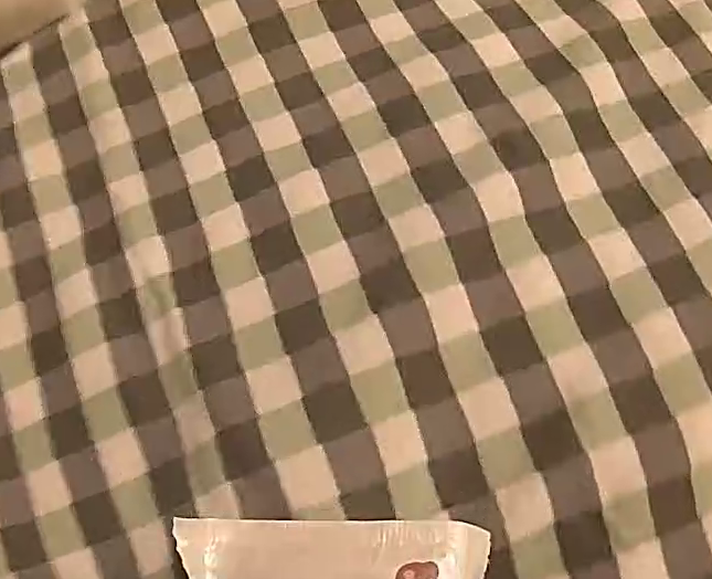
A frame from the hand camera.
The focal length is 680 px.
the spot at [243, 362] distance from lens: 14 centimeters
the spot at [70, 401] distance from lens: 14 centimeters
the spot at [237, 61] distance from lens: 18 centimeters
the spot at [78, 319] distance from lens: 15 centimeters
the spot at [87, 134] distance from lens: 17 centimeters
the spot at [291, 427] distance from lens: 13 centimeters
